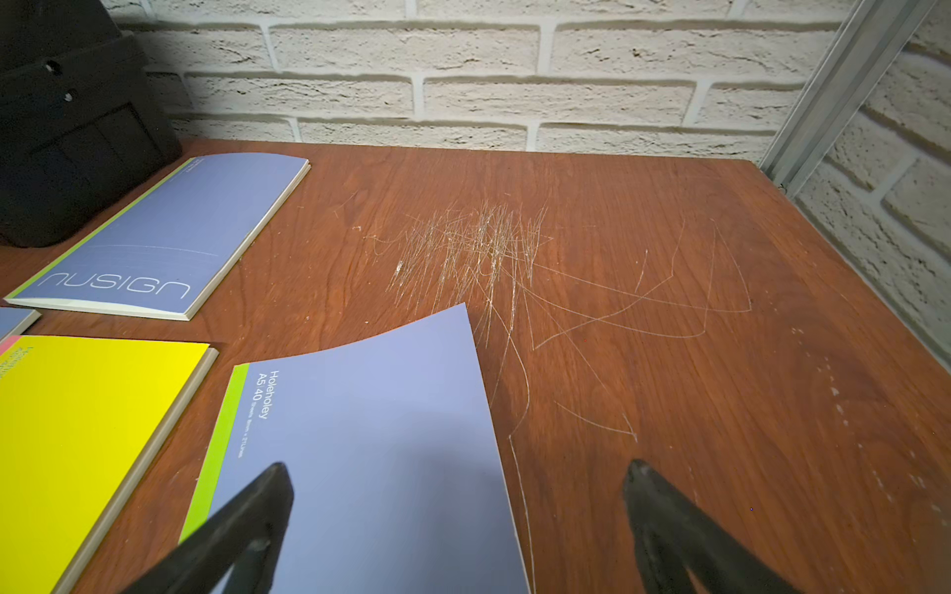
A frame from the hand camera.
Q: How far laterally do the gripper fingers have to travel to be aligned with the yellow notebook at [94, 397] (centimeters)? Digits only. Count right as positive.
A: -21.1
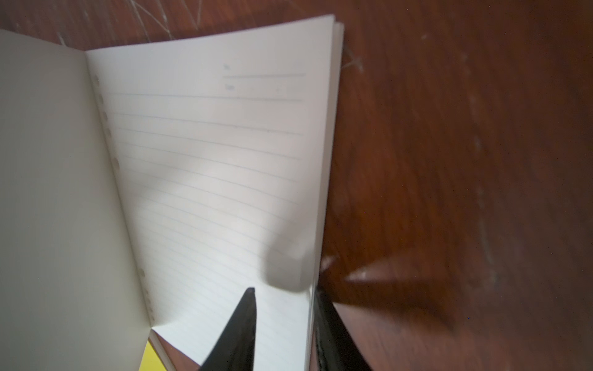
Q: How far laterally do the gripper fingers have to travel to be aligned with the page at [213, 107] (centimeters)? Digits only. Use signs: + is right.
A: -3.3
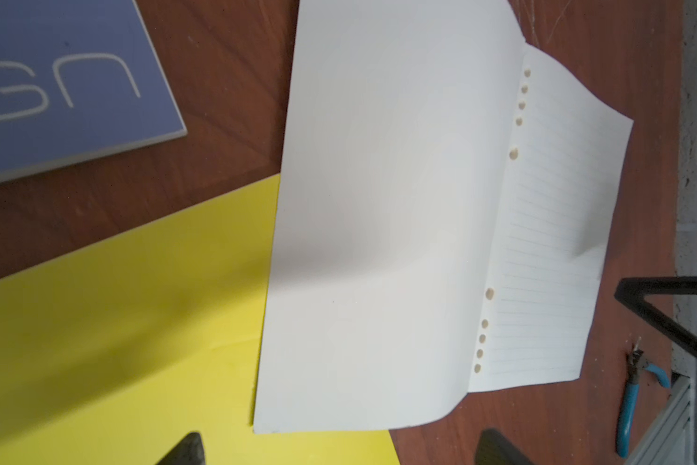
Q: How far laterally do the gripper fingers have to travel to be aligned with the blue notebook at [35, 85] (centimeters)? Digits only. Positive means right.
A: -9.2
